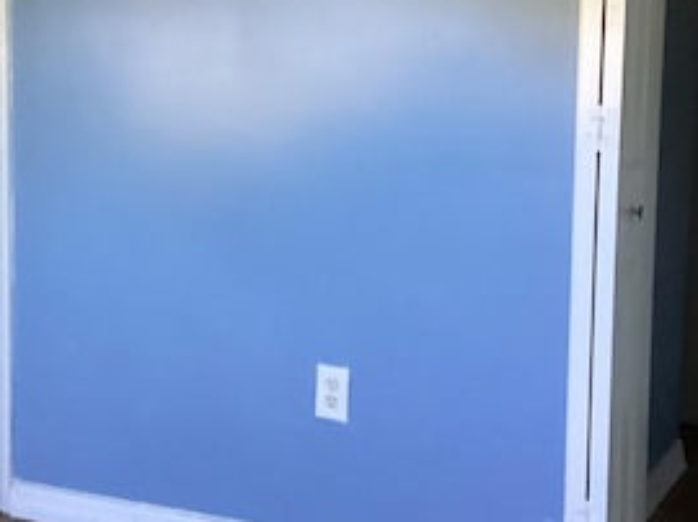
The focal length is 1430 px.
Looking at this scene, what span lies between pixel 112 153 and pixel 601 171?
1.18 metres

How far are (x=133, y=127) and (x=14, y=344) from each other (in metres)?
0.65

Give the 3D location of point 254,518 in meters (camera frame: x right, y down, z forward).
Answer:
(-0.22, 0.59, 3.34)

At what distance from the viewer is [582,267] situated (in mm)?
2854

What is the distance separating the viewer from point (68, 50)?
3318 mm

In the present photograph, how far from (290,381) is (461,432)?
411 millimetres

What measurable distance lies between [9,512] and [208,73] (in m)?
1.25

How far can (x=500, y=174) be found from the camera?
296 cm

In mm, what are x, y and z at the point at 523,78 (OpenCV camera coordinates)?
(355, -372, 2904)

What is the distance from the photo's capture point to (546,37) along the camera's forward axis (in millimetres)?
2873

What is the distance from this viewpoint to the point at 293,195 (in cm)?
316

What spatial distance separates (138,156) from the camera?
10.8 feet

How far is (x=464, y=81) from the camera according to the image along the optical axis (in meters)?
2.96

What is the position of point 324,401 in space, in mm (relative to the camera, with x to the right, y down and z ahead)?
(-56, 315, 3226)

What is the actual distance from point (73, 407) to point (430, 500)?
0.93 m

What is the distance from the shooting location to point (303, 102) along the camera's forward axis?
3110 millimetres

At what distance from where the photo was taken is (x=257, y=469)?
3.32 m

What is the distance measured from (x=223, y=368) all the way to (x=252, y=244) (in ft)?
1.00
